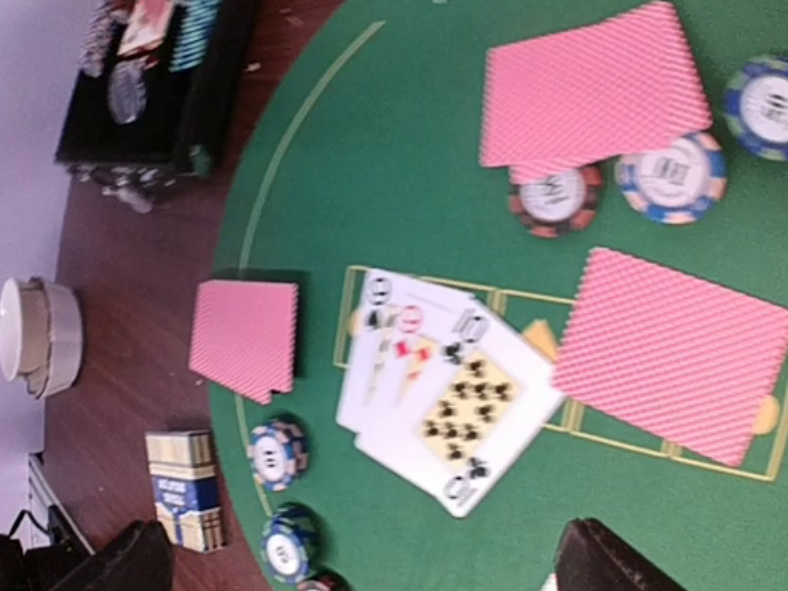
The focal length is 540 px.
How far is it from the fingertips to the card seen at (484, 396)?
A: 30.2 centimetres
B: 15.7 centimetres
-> B
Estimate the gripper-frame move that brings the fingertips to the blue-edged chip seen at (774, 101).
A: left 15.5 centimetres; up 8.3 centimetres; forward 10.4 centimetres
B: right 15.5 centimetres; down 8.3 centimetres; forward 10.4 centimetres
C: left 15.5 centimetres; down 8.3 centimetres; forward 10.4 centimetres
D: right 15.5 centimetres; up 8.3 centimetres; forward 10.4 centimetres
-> D
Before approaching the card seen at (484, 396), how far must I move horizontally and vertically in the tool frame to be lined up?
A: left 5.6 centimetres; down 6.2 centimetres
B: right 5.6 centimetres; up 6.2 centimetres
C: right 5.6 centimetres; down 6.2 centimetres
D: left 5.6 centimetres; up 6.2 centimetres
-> C
